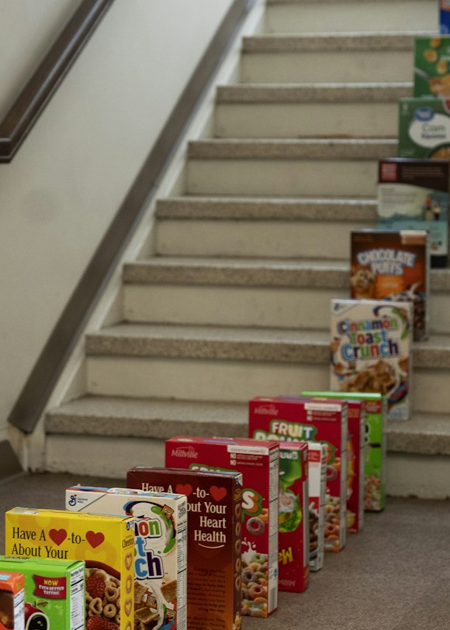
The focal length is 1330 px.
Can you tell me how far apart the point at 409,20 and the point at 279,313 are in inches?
65.5

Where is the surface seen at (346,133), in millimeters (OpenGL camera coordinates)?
(457, 684, -5024)

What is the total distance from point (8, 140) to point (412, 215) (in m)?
1.37

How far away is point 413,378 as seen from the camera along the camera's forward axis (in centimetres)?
400

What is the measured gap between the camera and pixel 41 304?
410 centimetres

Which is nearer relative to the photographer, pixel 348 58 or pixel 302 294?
pixel 302 294

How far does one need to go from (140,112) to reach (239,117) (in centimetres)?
61

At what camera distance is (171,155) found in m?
4.89

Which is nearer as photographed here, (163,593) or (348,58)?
(163,593)

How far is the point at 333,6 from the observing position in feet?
18.2

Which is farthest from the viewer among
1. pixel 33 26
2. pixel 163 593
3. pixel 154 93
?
pixel 154 93

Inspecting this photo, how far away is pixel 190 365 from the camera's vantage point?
4.19 meters

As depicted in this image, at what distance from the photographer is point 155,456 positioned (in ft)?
12.8

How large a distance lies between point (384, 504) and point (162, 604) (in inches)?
54.5

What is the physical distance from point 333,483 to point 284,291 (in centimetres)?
127

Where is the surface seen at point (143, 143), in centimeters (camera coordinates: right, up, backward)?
(-29, 61, -472)

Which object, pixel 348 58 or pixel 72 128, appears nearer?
pixel 72 128

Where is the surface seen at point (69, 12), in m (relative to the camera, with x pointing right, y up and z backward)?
(-0.48, 0.94, -4.12)

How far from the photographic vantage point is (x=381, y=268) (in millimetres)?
3961

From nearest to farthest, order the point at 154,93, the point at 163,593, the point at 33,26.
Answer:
the point at 163,593, the point at 33,26, the point at 154,93

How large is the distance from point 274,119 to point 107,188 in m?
0.94

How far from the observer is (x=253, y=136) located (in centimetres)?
515

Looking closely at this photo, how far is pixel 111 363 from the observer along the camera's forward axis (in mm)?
4278
